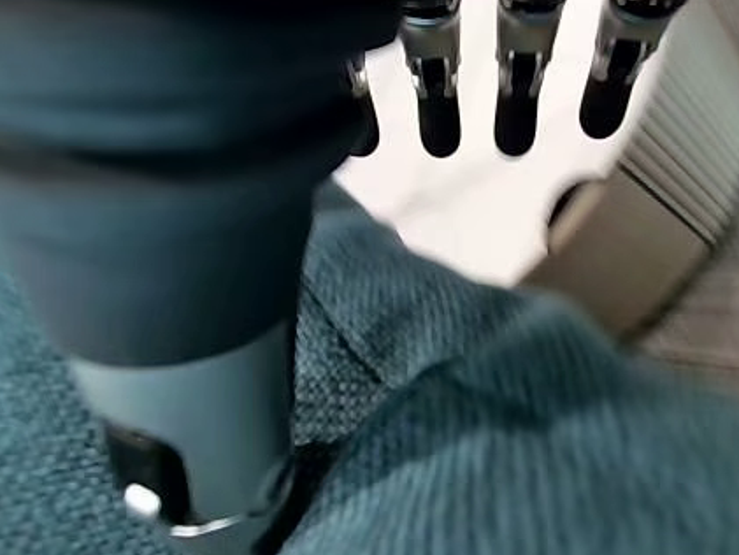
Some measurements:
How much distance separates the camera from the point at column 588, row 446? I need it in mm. About 96 mm
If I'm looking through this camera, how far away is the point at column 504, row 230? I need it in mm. About 487 mm
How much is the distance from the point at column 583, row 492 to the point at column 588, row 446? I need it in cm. About 0.9 cm
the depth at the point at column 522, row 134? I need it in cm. About 17.1 cm
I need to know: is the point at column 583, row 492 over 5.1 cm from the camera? Yep
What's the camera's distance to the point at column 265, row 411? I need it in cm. About 8.0 cm
